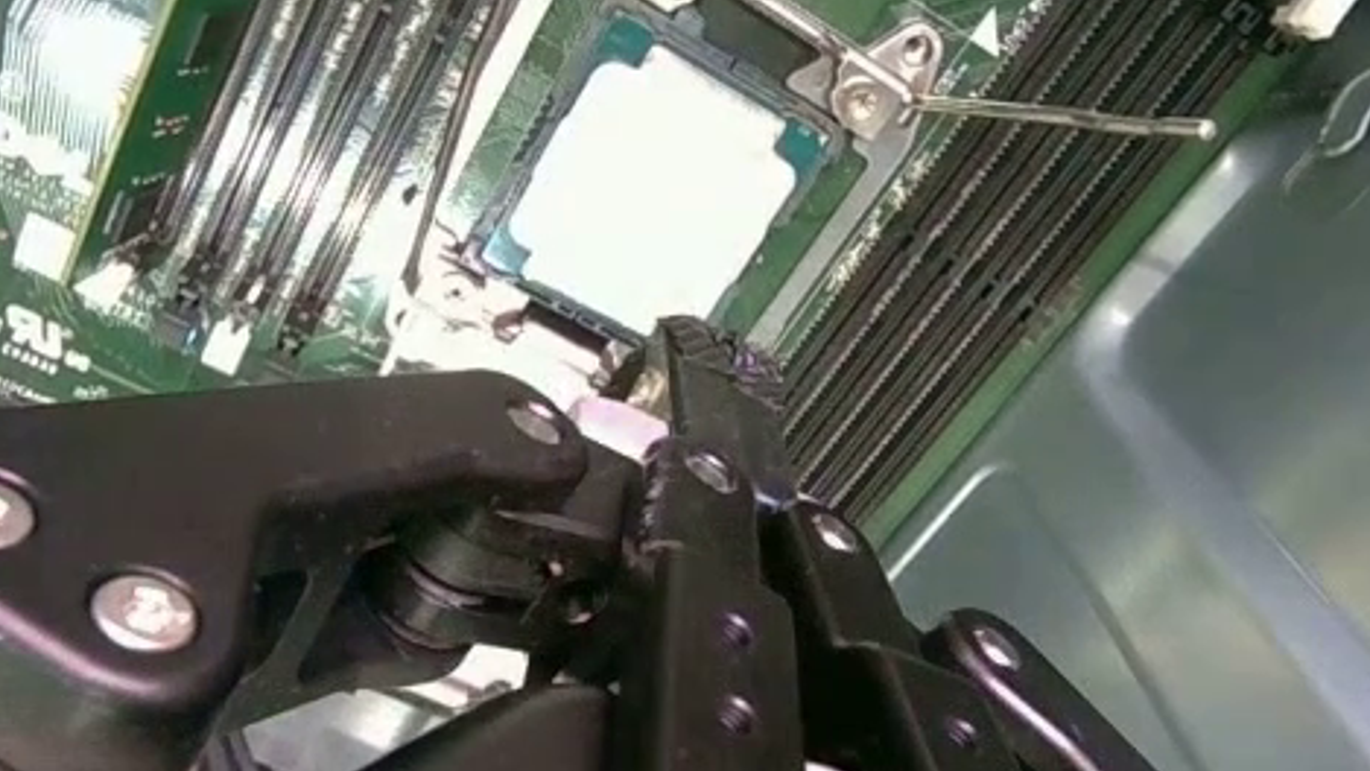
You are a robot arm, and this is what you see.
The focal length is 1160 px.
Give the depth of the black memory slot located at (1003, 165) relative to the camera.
It's roughly 21.8 cm from the lens.

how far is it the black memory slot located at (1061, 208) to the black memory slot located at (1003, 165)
approx 1.6 cm

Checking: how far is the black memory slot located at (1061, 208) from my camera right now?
22.4 cm from the camera.

